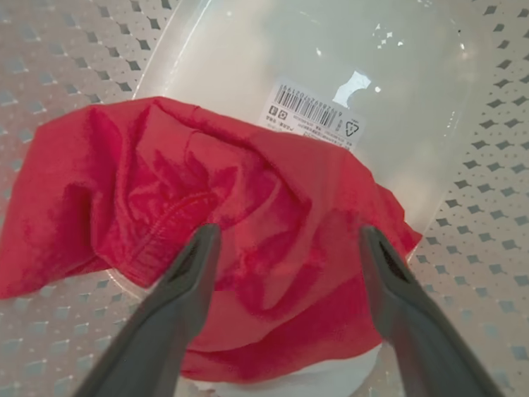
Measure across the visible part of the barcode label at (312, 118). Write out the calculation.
True span ≈ 6.1 cm
Opposite edges: (268, 99), (358, 139)
Span in the image = √((358 − 268)² + (139 − 99)²) = 98 px
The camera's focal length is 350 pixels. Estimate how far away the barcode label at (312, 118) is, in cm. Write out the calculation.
Depth = focal length × true span ÷ span in the image = 350 × 6.1 ÷ 98 = 21.8 cm
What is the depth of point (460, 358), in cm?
6.5
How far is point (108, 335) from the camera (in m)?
0.163
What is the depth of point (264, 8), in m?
0.205
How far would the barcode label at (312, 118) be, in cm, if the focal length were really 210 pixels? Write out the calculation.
Depth = focal length × true span ÷ span in the image = 210 × 6.1 ÷ 98 = 13.1 cm
